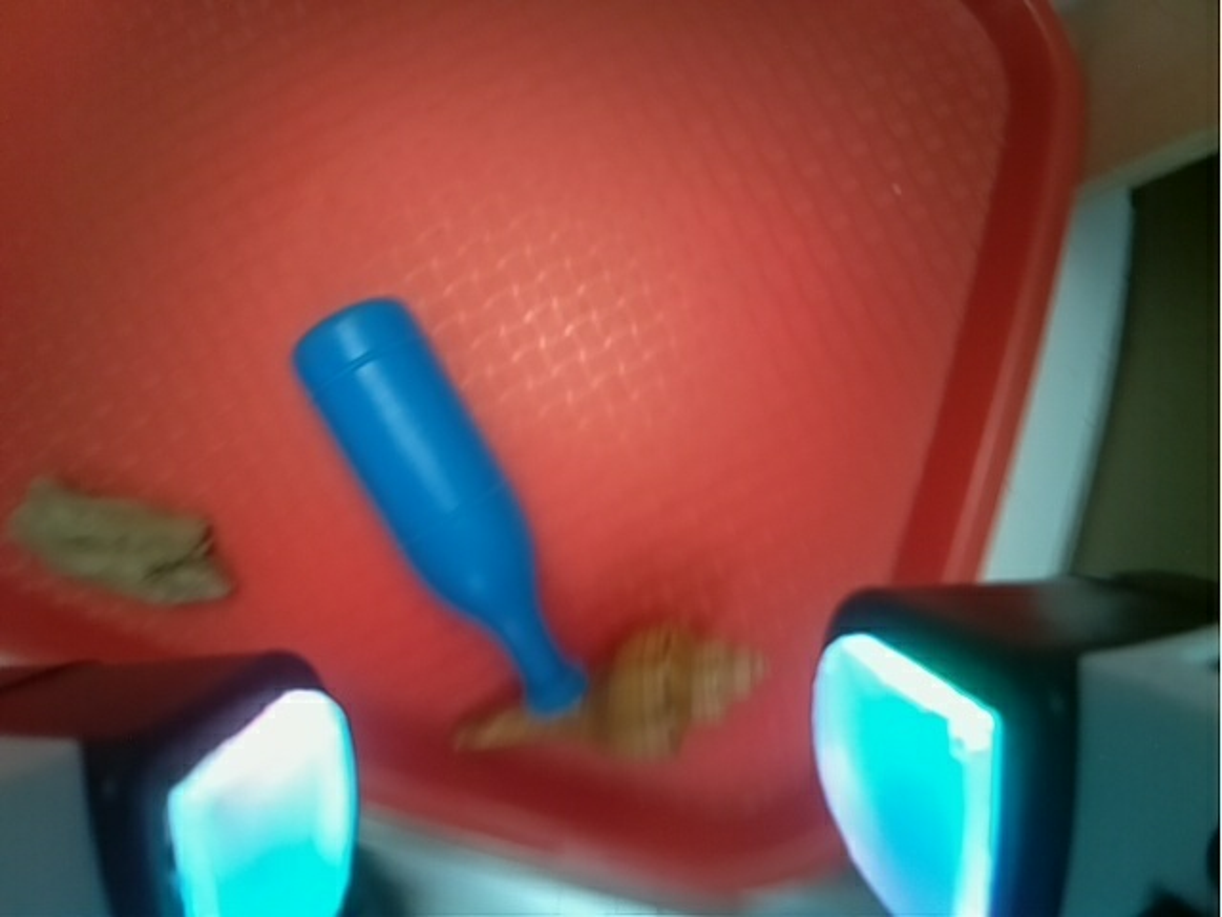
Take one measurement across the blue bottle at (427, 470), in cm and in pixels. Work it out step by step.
True size ≈ 12.4 cm
Opposite edges: (338, 314), (563, 709)
Size in pixels = √((563 - 338)² + (709 - 314)²) = 455 px
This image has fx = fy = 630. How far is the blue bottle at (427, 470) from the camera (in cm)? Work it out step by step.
Distance from the camera = focal length × true size / size in pixels = 630 × 12.4 / 455 = 17.2 cm
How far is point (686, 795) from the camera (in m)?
0.192
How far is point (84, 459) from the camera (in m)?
0.177
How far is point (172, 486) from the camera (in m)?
0.178
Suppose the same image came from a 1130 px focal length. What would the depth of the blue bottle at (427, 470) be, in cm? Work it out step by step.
Distance from the camera = focal length × true size / size in pixels = 1130 × 12.4 / 455 = 30.8 cm
